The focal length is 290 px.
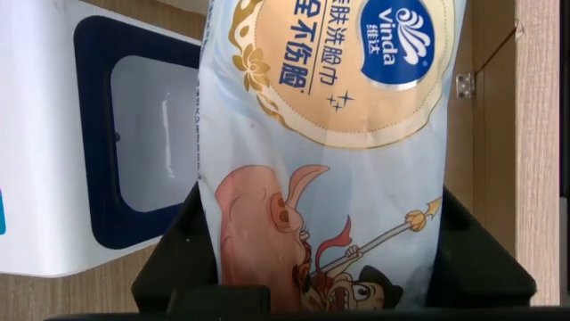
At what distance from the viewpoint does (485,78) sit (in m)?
0.25

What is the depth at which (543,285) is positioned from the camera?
0.19 m

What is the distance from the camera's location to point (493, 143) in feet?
0.78

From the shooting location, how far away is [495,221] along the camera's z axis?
231 millimetres

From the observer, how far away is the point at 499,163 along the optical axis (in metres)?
0.23

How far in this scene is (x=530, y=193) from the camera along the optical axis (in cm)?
19.8

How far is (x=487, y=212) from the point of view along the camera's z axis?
248 millimetres

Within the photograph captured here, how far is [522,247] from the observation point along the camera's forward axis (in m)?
0.20

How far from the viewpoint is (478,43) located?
26.4 centimetres
